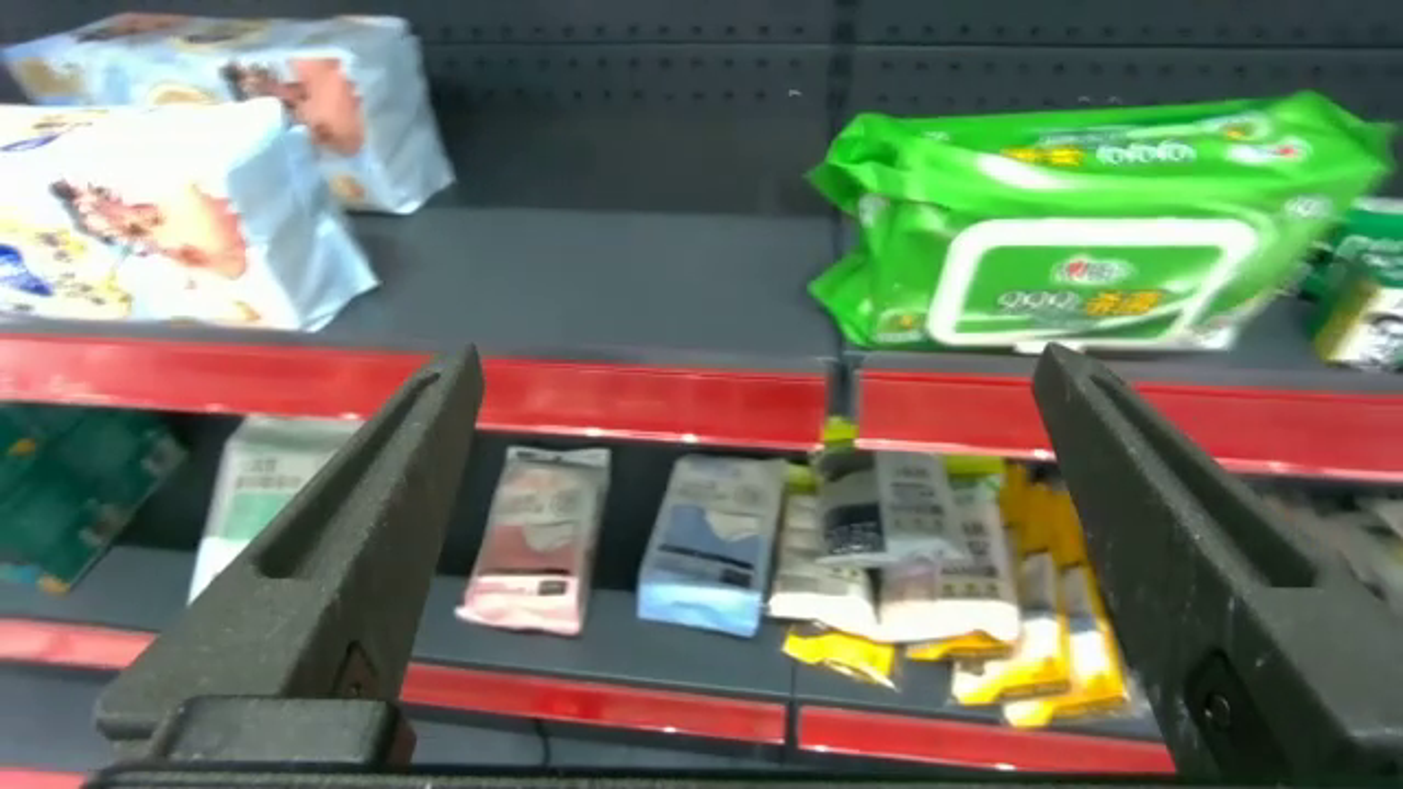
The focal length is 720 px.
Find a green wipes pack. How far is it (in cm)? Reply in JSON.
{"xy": [1092, 229], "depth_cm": 27.3}
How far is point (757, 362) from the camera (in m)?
0.355
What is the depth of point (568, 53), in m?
0.558
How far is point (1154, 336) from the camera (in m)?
0.316
